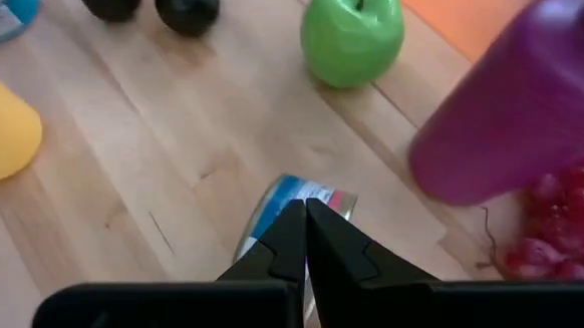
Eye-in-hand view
pixel (x=18, y=44) camera distance ... 29.0 cm.
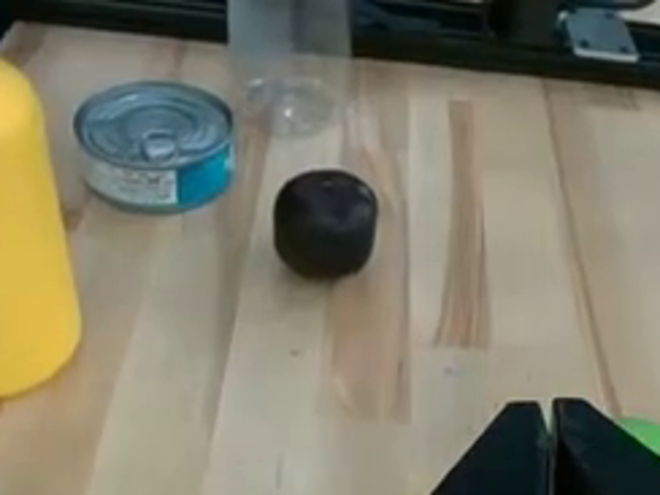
pixel (x=553, y=355) camera distance ... 43.8 cm.
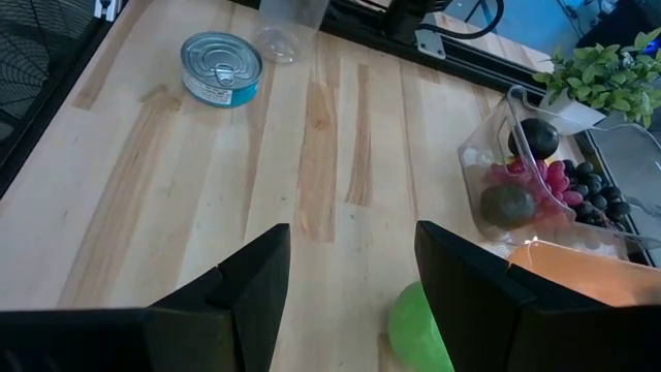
pixel (x=543, y=295) camera distance ... 6.2 cm.
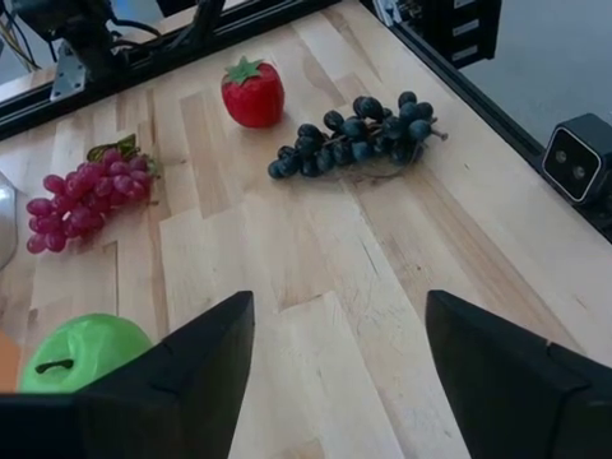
pixel (x=217, y=366) camera distance ... 7.4 cm.
